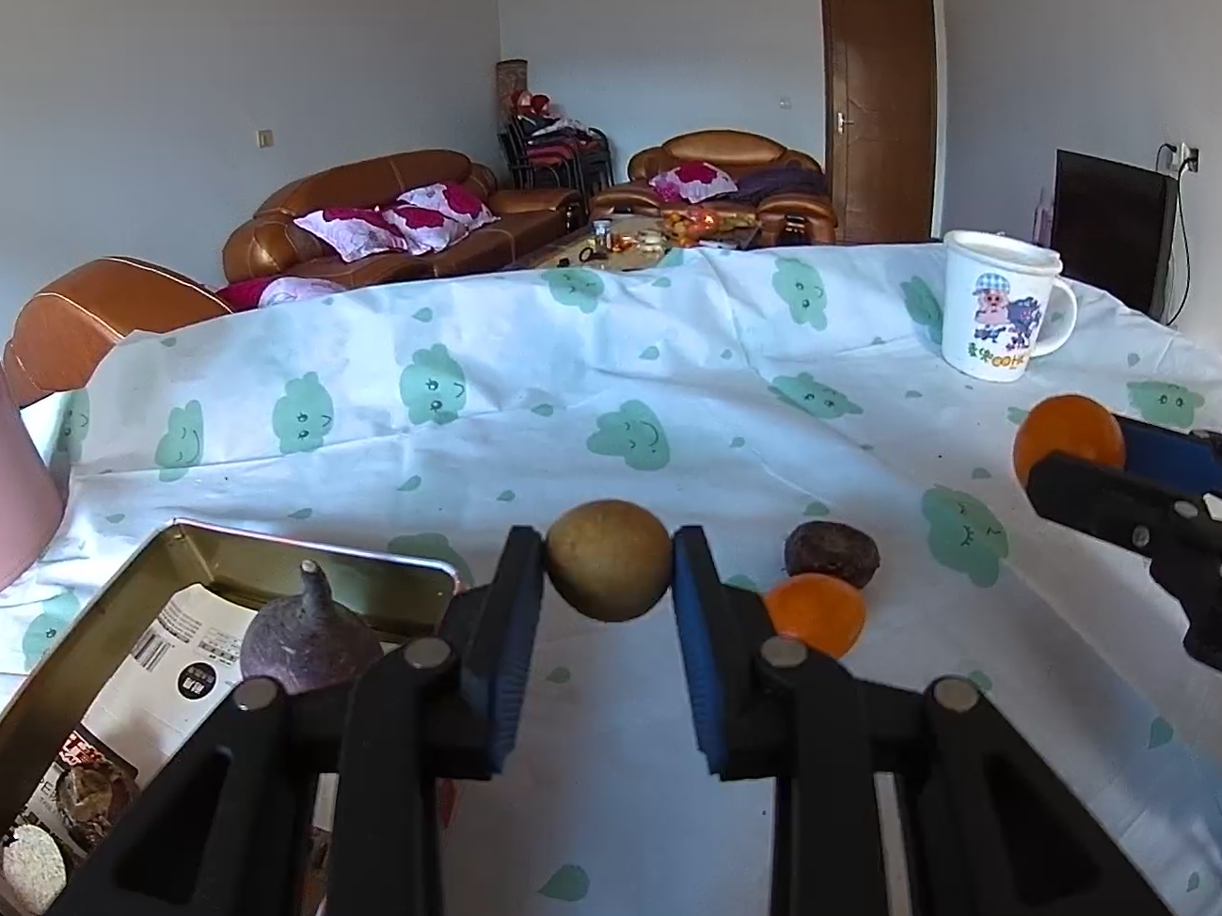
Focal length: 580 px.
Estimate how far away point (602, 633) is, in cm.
20.2
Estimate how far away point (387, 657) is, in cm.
7.5
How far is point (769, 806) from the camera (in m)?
0.133
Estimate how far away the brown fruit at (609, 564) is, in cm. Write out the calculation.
Physical span ~ 2.5 cm
Edge pixels: (609, 500), (609, 621)
Span in pixels = 621 - 500 = 121 px
Distance from the camera = focal length * physical span / span in pixels = 580 * 2.5 / 121 = 12.0 cm
